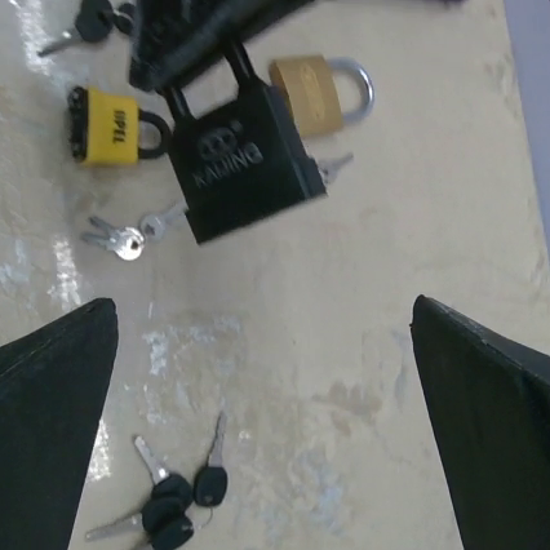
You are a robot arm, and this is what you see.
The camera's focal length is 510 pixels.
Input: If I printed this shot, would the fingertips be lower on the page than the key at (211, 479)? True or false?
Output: False
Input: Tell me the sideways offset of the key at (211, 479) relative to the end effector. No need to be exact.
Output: Left 4 cm
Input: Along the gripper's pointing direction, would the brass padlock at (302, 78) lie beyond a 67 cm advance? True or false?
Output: False
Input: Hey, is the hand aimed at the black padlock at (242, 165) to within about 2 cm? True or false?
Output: True
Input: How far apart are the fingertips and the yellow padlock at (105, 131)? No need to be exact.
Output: Approx. 22 cm
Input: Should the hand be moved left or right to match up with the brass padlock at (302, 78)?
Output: Right
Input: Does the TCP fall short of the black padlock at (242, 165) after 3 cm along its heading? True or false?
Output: True
